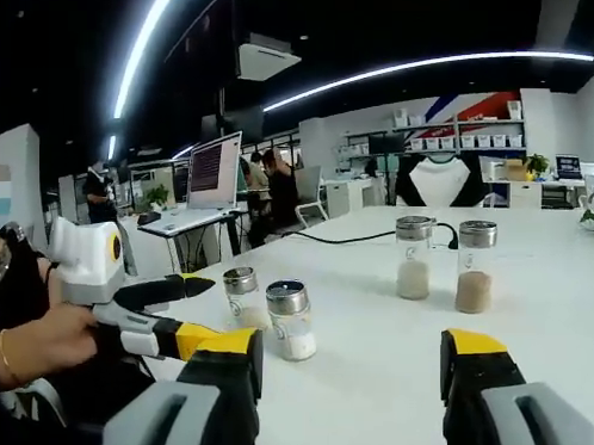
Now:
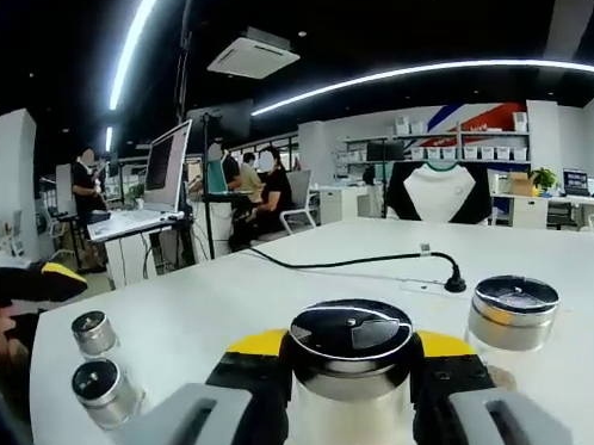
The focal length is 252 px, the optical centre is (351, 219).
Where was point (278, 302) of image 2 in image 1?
[338, 262]
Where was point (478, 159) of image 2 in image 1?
[476, 147]
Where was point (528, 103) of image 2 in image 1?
[522, 91]
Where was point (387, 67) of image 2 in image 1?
[384, 64]
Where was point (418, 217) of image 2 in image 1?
[423, 203]
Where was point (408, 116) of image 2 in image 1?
[406, 108]
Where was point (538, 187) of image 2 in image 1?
[532, 173]
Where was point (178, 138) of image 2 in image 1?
[228, 146]
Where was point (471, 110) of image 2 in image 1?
[467, 100]
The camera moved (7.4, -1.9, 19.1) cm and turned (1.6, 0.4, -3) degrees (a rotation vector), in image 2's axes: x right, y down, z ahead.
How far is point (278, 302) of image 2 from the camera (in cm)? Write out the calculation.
In image 1: (338, 262)
Lens distortion: too large to triangulate
Depth ≈ 36.1 cm
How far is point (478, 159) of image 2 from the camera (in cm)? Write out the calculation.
In image 1: (476, 147)
Lens distortion: too large to triangulate
Depth ≈ 418.2 cm
